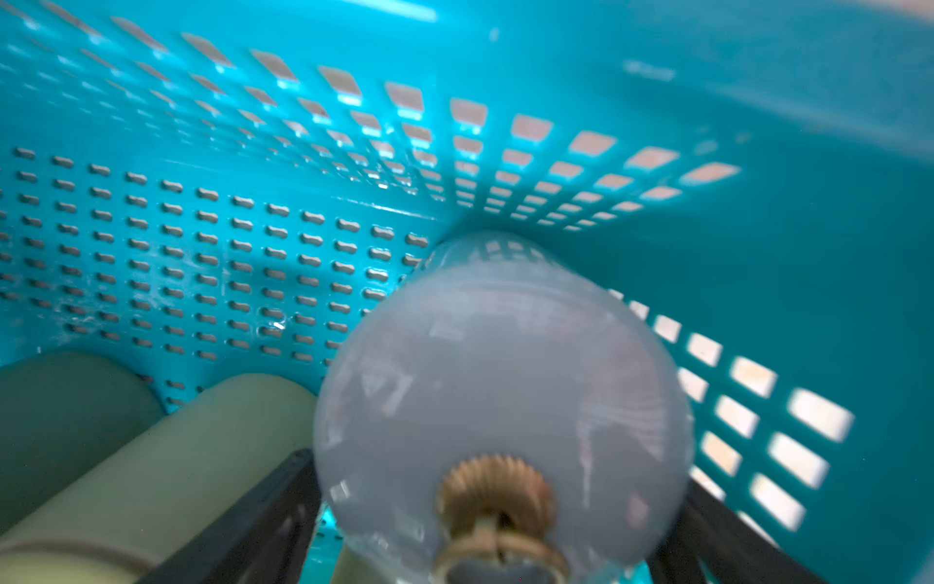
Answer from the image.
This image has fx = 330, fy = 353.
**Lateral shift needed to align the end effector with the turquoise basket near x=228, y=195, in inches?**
left by 4 inches

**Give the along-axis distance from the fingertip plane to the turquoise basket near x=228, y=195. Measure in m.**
0.08 metres

